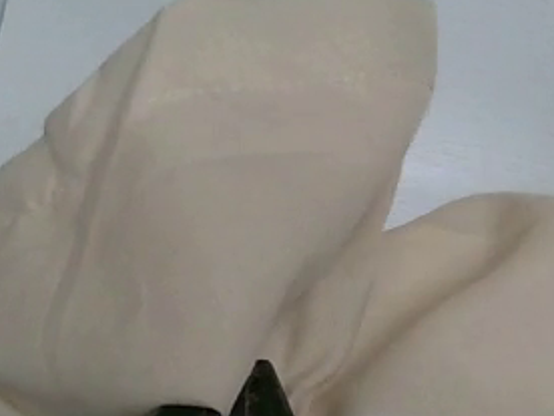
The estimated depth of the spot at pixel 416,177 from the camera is 0.509 metres.
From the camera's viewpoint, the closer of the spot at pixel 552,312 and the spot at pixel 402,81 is the spot at pixel 402,81.
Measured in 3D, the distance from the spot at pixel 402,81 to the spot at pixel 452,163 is 0.360 metres.
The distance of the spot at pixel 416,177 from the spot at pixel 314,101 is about 0.361 metres.
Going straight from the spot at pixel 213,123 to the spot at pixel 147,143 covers 0.013 metres.
